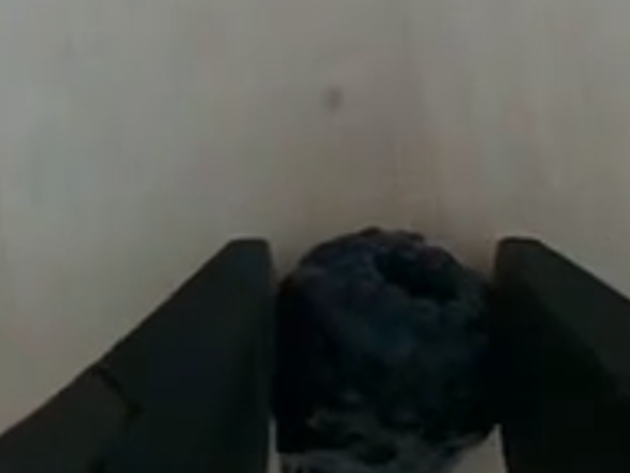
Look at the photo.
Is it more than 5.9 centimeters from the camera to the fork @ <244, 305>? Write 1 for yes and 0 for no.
not visible
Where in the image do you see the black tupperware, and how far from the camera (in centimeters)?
no black tupperware visible
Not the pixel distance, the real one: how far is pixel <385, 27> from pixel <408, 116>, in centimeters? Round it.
1
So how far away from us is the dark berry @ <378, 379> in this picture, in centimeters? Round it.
10
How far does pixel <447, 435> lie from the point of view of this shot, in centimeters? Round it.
10
